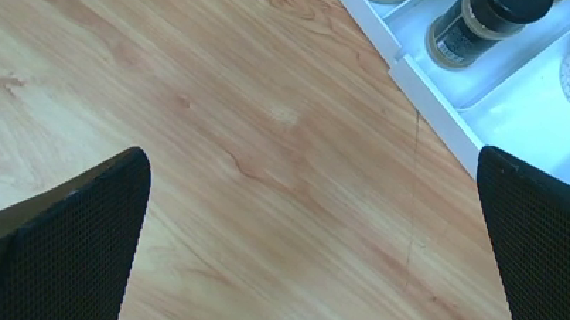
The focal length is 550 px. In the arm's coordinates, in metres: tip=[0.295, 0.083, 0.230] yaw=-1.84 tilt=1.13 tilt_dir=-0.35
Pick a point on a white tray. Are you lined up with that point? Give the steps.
White tray: pixel (504, 102)
Going straight down, the gripper lands at: (265, 204)
Gap right in the image ~ 0.167 m
Gap up in the image ~ 0.071 m
Image right, in the arm's axes = (cos(yaw), sin(yaw)) = (cos(-1.84), sin(-1.84)) = (-0.266, -0.964)
Image up, in the arm's axes = (-sin(yaw), cos(yaw)) = (0.964, -0.266)
Move = gap right * image right + gap up * image up = 0.167 * (-0.266, -0.964) + 0.071 * (0.964, -0.266) = (0.024, -0.180) m
New position = tip + move = (0.295, 0.083) + (0.024, -0.180) = (0.319, -0.097) m
Distance to move = sqrt(0.024**2 + (-0.180)**2) = 0.182 m
Lined up (within 0.02 m)? 0.182 >= 0.02, so no
